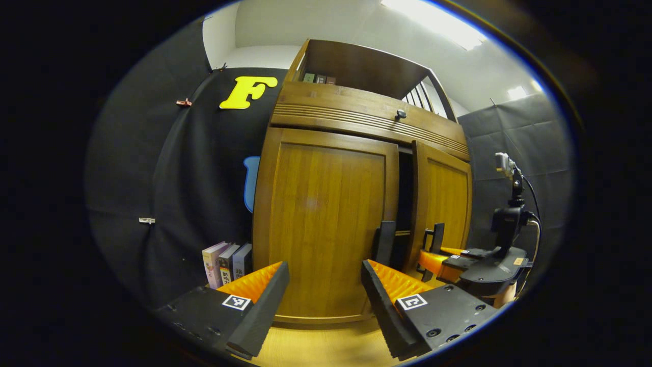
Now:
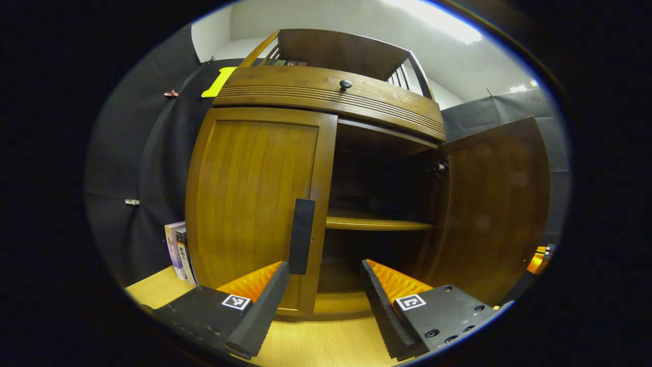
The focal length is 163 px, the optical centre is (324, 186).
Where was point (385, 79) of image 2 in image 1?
[404, 95]
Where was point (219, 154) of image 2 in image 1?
[292, 180]
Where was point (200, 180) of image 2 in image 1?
[272, 207]
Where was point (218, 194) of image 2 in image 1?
[295, 222]
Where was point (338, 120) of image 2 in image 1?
[398, 149]
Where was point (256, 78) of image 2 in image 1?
[315, 97]
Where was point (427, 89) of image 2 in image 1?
[451, 111]
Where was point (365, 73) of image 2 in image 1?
[387, 89]
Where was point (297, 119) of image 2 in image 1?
[367, 147]
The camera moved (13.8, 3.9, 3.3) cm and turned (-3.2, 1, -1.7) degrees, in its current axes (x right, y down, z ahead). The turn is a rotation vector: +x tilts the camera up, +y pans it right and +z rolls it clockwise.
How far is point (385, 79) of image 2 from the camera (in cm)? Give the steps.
In image 1: (404, 95)
Lens distortion: too large to triangulate
Depth by eye: about 67.0 cm
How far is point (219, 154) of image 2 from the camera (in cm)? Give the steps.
In image 1: (292, 180)
Lens distortion: too large to triangulate
Depth by eye: about 26.1 cm
